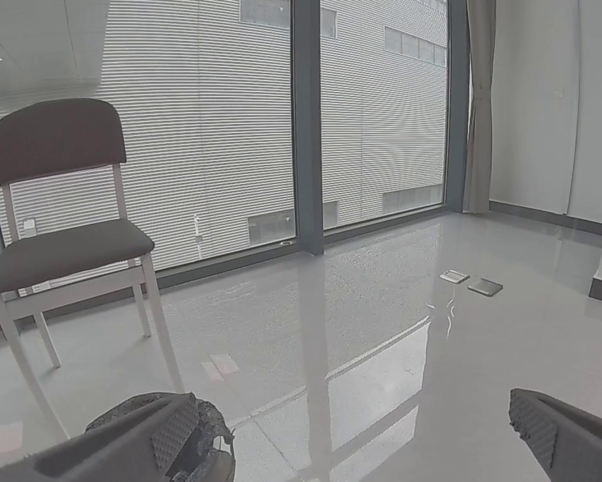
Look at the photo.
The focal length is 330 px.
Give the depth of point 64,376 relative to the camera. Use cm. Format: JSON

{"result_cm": 91}

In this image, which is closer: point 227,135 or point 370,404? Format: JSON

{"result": "point 370,404"}

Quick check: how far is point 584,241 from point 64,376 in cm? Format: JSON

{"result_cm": 284}

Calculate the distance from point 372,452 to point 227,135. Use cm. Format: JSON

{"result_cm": 143}

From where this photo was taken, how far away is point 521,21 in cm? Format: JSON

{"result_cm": 194}

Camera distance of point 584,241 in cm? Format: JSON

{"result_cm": 175}

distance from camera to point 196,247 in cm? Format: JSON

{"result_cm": 161}

